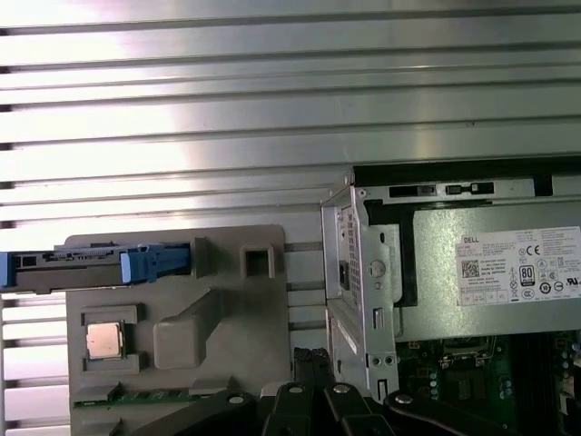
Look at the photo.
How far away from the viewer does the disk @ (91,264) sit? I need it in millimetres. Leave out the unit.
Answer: 207
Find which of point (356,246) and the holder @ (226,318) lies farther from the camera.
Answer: holder @ (226,318)
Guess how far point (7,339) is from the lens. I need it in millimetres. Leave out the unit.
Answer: 356
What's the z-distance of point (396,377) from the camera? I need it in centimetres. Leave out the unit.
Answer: 19
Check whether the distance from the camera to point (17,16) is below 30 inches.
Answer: yes
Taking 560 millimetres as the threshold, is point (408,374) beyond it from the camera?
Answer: no
